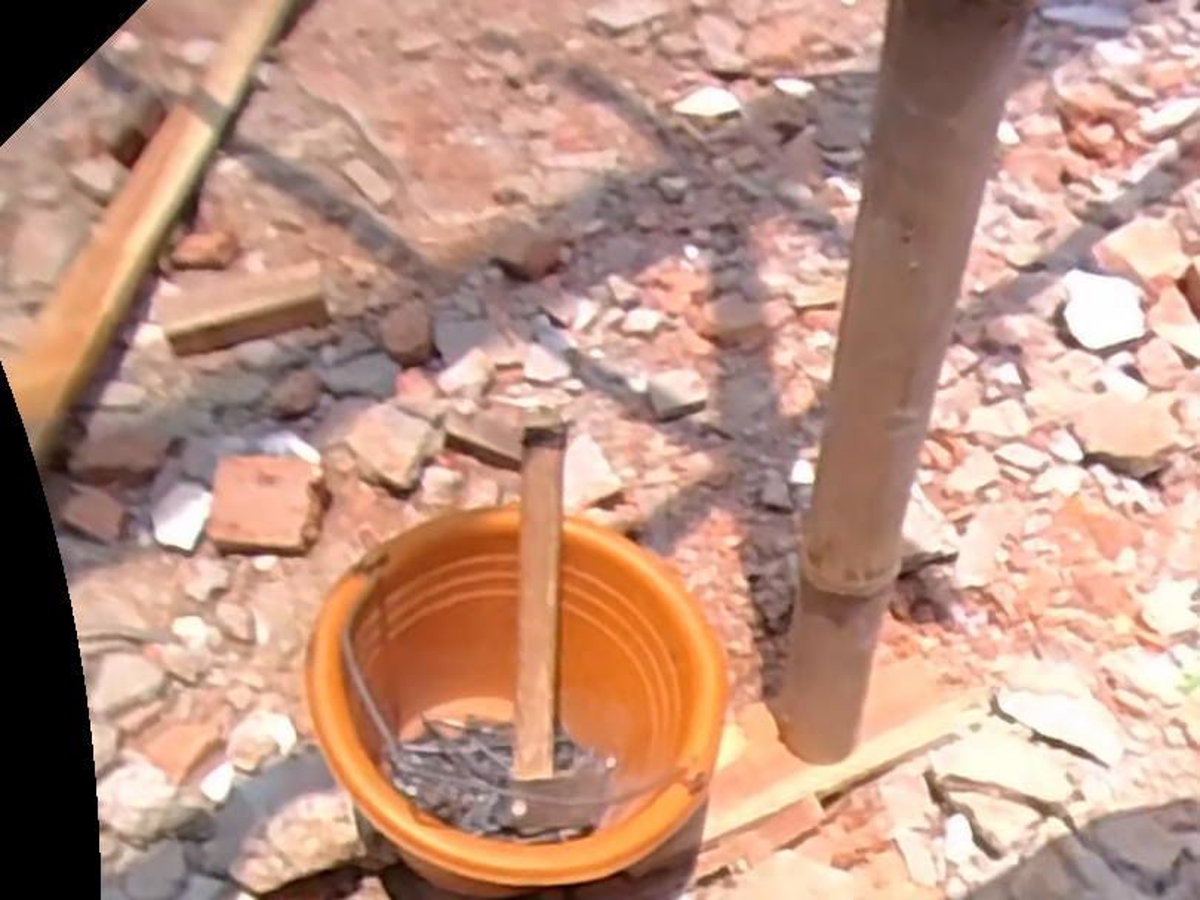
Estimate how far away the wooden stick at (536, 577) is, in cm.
77.7
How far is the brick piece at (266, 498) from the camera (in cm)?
105.0
